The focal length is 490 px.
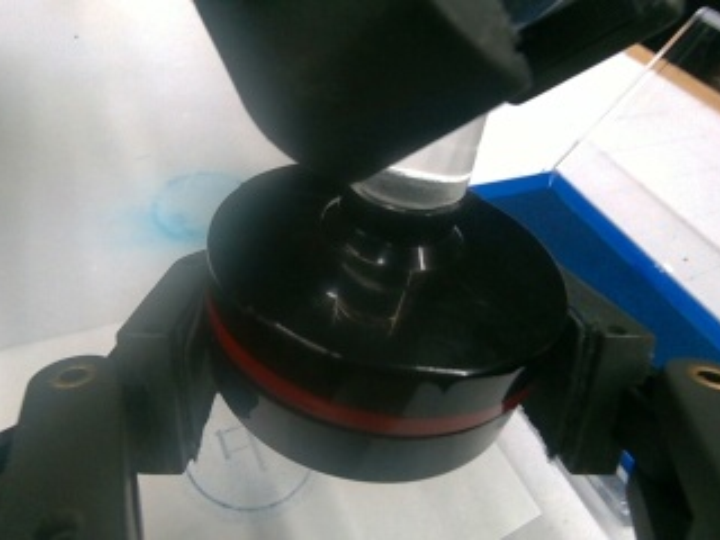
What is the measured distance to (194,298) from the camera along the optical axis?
80 mm

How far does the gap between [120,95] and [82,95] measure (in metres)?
0.018

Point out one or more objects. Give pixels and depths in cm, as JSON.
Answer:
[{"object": "faint circular imprint", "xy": [232, 473], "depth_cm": 13.2}]

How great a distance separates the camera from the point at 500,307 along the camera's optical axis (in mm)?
75

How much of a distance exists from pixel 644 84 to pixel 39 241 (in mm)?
432

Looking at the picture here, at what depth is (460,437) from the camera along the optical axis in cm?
7.4

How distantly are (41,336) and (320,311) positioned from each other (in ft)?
0.400

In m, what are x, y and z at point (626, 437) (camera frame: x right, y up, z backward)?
(0.038, -0.024, -0.074)

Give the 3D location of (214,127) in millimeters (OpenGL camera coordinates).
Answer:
(-72, 71, -236)

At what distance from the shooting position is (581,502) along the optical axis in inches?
5.97

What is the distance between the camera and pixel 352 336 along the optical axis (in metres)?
0.066

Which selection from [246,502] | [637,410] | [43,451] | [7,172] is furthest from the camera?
[7,172]

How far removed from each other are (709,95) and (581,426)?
1.464 ft

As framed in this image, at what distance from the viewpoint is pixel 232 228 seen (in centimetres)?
8.0

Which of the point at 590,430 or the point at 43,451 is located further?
the point at 590,430

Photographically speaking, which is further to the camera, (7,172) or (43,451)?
(7,172)

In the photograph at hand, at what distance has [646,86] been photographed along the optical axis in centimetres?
39.6

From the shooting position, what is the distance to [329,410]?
0.069m
